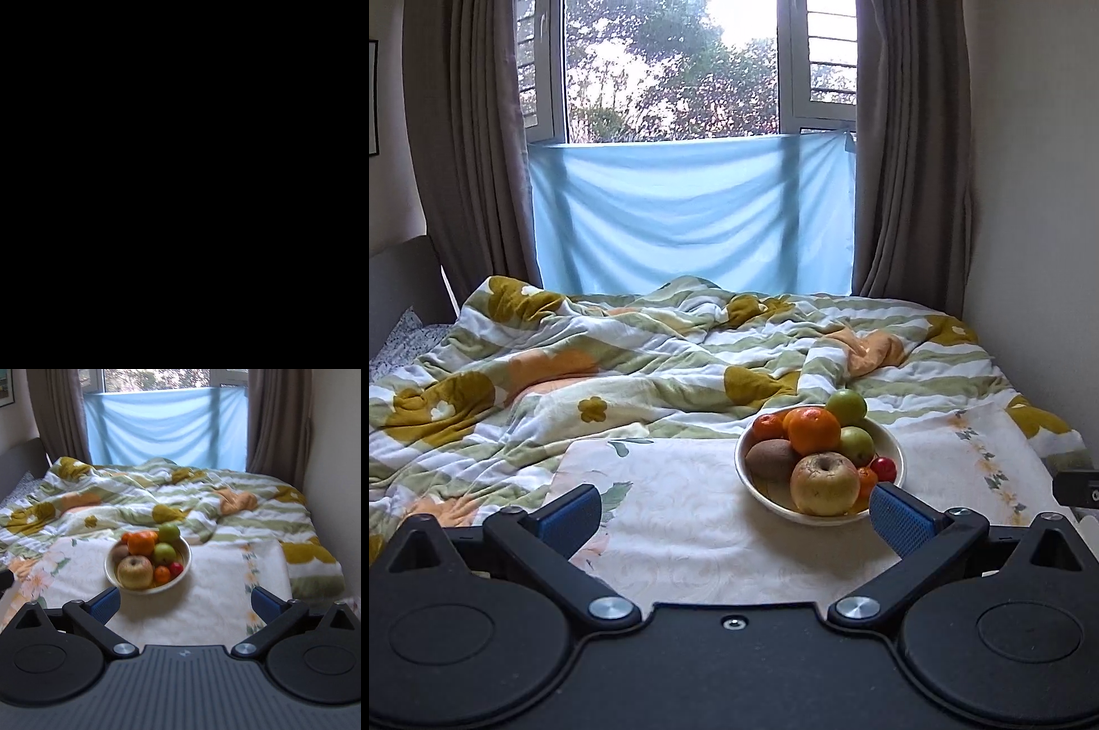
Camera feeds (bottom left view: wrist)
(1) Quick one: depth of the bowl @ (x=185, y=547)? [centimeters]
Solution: approximately 47.7 centimeters
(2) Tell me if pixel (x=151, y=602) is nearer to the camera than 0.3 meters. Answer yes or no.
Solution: no
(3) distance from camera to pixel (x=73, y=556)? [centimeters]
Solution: approximately 50.9 centimeters
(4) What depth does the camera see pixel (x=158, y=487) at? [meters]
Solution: approximately 1.172 meters
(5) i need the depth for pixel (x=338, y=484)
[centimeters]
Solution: approximately 77.9 centimeters
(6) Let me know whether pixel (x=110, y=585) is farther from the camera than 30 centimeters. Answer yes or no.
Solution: yes
